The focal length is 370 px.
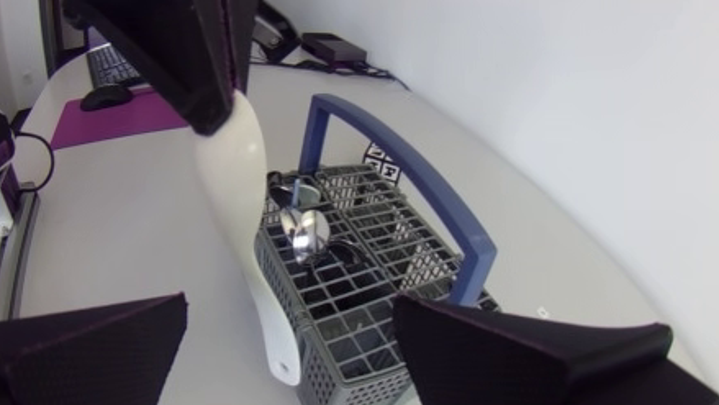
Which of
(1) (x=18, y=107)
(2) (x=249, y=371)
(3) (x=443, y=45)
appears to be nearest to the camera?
(2) (x=249, y=371)

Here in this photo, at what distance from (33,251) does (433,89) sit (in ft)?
3.090

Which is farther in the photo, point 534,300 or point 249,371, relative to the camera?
point 534,300

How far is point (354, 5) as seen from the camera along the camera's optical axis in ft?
3.817

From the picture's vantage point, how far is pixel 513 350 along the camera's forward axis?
0.207ft

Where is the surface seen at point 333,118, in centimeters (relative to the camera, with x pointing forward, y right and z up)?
(77.6, -5.3, 17.7)

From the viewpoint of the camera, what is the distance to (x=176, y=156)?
1.838 feet

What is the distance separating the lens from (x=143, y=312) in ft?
0.253

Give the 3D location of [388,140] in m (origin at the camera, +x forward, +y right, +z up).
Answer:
(0.243, 0.020, 0.041)

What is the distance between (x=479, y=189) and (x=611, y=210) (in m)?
0.274

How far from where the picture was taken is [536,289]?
478mm

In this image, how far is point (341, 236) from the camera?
0.993 feet

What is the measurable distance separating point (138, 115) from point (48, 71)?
224.7 centimetres

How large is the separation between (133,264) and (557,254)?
0.620m

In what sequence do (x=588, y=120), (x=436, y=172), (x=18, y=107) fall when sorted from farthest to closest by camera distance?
(x=18, y=107) > (x=588, y=120) > (x=436, y=172)

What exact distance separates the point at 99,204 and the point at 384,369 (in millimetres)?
450

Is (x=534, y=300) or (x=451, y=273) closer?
(x=451, y=273)

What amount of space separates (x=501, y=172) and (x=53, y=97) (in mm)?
1073

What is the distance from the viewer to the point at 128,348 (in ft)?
0.224

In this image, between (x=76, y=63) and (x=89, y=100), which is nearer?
(x=89, y=100)

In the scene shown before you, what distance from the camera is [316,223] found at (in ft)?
0.861

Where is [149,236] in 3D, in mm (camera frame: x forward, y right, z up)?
(412, -260, -43)

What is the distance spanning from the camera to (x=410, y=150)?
9.33 inches
